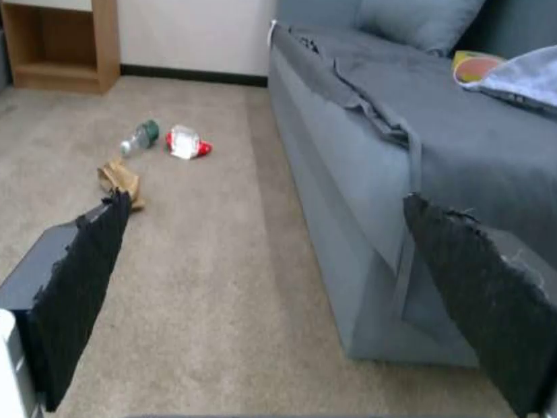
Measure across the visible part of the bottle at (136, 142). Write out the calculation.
True size ≈ 15.0 cm
Edges: (123, 156), (156, 124)
Size in the image = √((156 − 123)² + (156 − 124)²) = 46 px
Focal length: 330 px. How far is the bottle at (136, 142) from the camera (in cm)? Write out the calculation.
Depth = focal length × true size ÷ size in the image = 330 × 15.0 ÷ 46 = 107.6 cm
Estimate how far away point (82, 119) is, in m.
1.28
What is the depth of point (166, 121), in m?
1.35
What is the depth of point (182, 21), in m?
1.74
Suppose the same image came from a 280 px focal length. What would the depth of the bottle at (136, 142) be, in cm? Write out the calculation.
Depth = focal length × true size ÷ size in the image = 280 × 15.0 ÷ 46 = 91.3 cm
